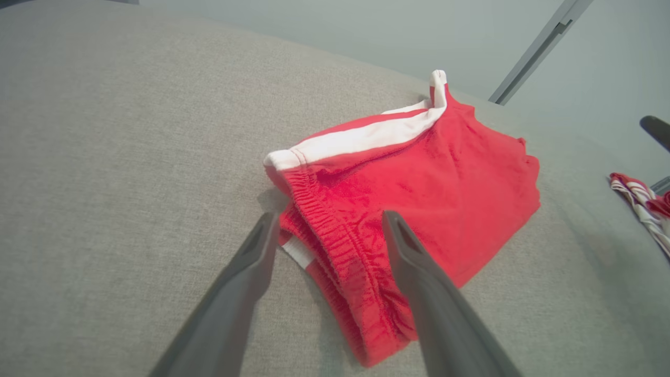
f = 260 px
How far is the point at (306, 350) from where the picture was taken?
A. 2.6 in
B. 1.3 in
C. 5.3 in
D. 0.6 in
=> C
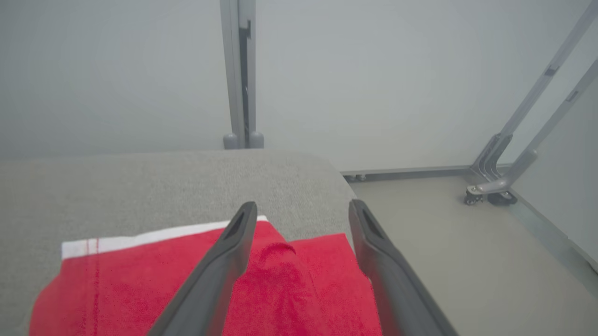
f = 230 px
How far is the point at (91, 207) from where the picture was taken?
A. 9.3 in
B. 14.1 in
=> A
